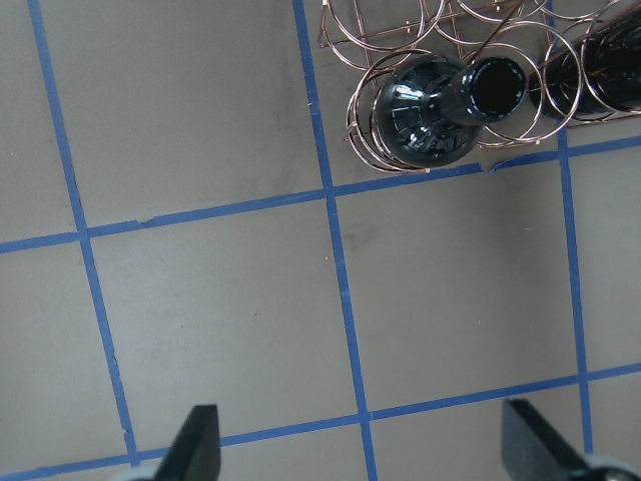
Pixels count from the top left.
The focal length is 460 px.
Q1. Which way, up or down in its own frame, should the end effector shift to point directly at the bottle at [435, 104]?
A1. Up.

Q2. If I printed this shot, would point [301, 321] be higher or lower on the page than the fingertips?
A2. Higher.

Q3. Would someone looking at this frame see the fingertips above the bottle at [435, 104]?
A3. No.

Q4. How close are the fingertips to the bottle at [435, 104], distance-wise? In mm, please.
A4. 179 mm.

